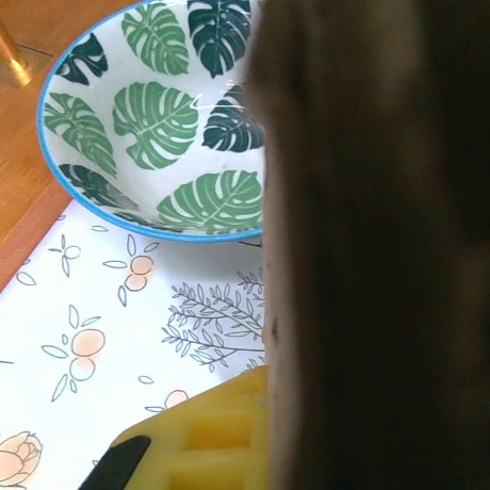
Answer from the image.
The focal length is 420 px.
Prompt: Looking at the leaf-patterned bowl, how wide is it in cm? Reply in plain English.
Response: About 9.1 cm across.

